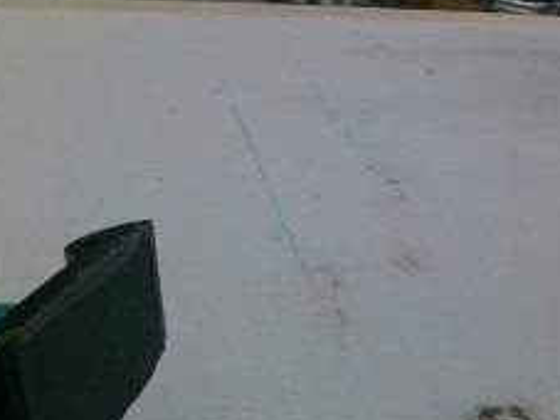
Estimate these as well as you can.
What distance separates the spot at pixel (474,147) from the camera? 28.9 cm
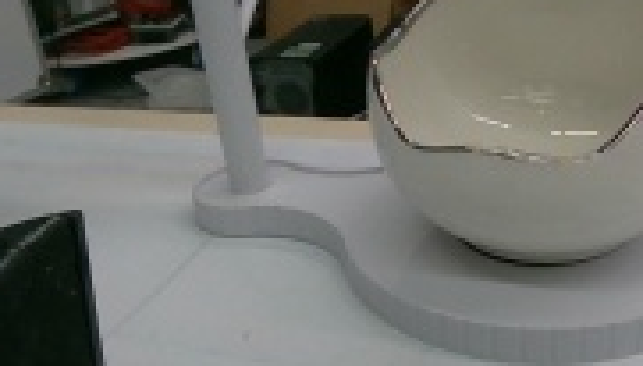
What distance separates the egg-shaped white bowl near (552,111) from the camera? 33.4 cm
